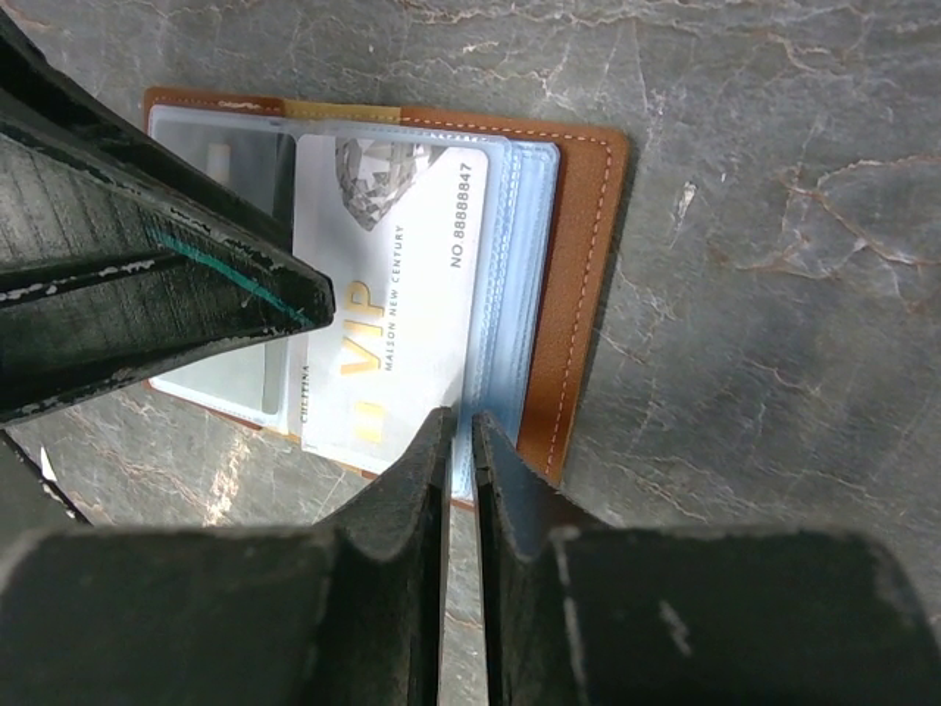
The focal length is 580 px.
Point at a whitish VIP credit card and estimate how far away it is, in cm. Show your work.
Pixel: (387, 212)
Edges: (367, 469), (394, 141)
Span in the image = sqrt((394 - 367)^2 + (469 - 141)^2) = 329 px
Actual span ≈ 9.1 cm
Depth = focal length * actual span / span in the image = 580 * 9.1 / 329 = 16.0 cm
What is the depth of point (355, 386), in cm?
16.3
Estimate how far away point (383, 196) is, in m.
0.146
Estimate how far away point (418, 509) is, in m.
0.084
